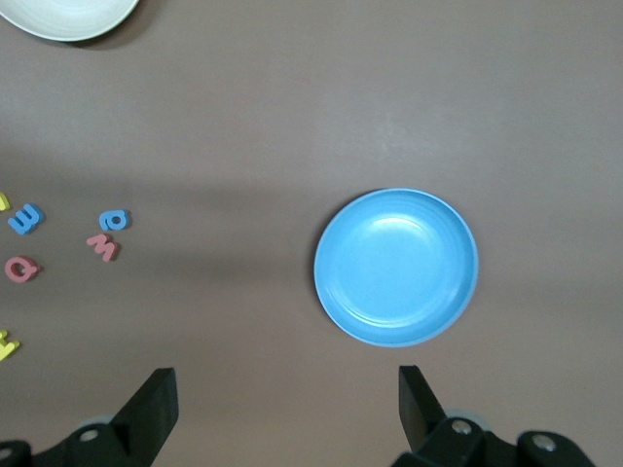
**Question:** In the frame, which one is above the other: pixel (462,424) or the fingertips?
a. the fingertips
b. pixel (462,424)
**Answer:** a

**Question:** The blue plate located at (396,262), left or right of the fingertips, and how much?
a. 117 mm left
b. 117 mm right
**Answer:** b

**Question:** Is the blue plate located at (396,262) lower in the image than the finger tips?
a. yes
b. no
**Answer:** b

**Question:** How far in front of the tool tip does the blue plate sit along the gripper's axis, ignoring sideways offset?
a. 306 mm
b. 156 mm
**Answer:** a

